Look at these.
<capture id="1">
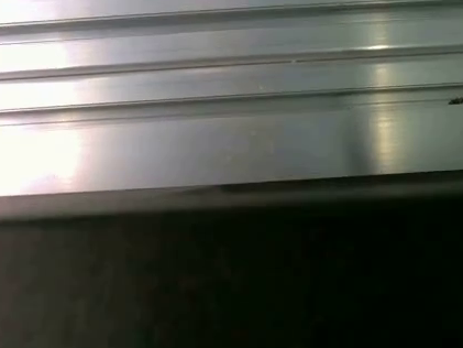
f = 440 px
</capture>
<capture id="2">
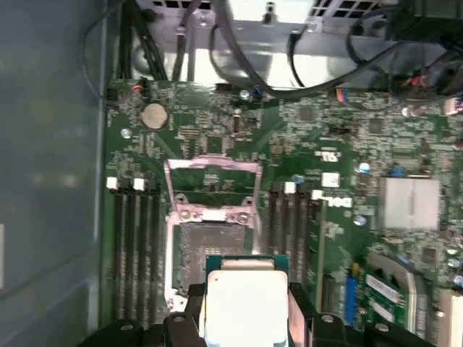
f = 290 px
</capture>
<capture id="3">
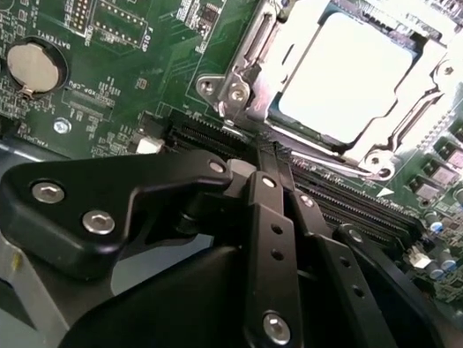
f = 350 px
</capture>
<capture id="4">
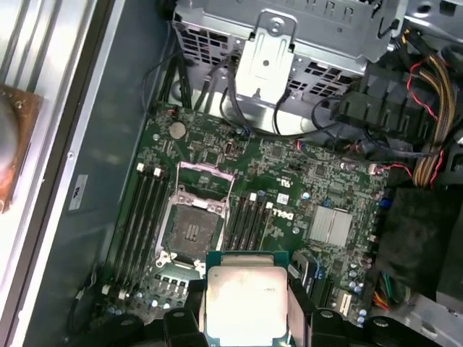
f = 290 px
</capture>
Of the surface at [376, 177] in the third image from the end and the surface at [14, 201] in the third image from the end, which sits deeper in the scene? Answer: The surface at [376, 177] in the third image from the end.
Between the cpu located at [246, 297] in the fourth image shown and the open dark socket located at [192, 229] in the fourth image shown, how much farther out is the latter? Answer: 19.5 centimetres.
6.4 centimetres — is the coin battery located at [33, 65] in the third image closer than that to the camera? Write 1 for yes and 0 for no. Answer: 0
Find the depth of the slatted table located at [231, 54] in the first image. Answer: 20.4 centimetres.
